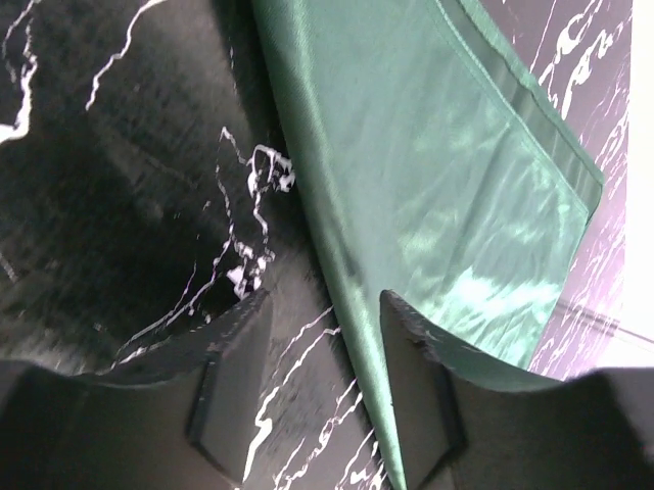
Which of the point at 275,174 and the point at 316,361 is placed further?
the point at 316,361

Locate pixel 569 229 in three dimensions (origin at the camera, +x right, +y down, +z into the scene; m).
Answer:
(0.226, -0.018, 0.370)

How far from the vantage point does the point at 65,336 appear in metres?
0.109

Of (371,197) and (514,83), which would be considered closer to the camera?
(371,197)

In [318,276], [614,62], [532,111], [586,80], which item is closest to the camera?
[318,276]

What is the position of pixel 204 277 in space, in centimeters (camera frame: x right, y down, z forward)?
(-4.1, 0.9, 13.1)

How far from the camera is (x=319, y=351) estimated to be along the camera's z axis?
18.1 cm

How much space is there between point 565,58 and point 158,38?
0.259 meters

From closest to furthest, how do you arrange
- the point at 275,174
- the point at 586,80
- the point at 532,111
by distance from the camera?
the point at 275,174 → the point at 532,111 → the point at 586,80

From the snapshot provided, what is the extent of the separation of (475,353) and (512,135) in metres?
0.187

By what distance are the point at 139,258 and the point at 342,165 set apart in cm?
8.0

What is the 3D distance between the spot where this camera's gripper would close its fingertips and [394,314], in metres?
0.037

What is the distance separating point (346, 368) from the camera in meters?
0.203

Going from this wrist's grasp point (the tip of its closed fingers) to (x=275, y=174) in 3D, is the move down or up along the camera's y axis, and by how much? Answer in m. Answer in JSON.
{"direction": "up", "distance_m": 0.045}

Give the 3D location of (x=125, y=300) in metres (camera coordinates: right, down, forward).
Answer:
(-0.060, 0.015, 0.117)

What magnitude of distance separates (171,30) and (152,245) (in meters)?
0.058

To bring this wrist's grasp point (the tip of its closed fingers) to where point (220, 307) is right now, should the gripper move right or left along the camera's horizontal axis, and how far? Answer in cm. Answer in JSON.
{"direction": "left", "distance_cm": 3.6}

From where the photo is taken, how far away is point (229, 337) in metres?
0.097

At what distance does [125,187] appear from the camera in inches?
4.19

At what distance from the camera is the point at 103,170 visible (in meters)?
0.102

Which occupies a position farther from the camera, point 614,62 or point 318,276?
point 614,62

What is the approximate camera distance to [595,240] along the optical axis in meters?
0.454

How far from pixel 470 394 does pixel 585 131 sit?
1.109ft

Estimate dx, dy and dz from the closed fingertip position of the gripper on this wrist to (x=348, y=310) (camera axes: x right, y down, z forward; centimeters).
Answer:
(1.1, 0.9, 3.5)

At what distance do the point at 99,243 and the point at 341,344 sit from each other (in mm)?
121

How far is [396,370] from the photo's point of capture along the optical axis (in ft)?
0.378

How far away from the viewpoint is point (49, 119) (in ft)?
0.298
